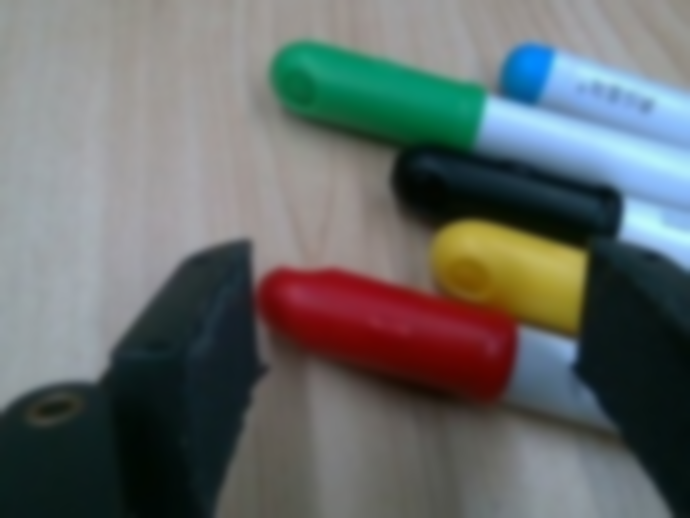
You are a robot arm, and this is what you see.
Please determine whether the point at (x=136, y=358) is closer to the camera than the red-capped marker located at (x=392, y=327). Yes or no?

yes

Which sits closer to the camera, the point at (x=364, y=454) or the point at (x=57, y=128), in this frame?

the point at (x=364, y=454)

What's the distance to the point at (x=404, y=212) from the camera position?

13.5 cm

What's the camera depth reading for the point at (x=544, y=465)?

11.5 cm

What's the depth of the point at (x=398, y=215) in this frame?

13.5 cm

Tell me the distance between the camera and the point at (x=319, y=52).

13.0 cm

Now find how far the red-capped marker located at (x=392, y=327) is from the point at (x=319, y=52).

6.2 cm

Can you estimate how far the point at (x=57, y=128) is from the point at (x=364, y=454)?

9.5 cm

